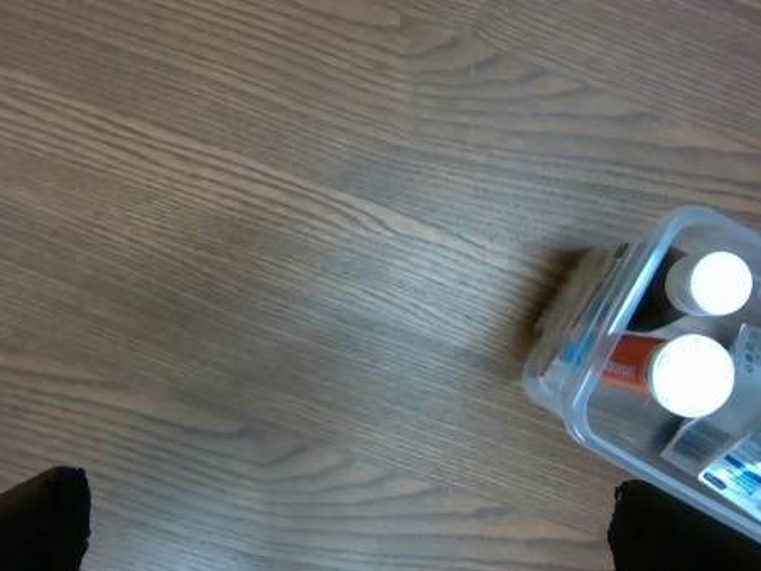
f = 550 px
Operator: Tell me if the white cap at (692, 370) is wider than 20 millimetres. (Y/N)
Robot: Y.
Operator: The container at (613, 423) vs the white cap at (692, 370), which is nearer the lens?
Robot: The white cap.
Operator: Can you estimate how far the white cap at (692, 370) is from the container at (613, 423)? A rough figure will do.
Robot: ~158 millimetres.
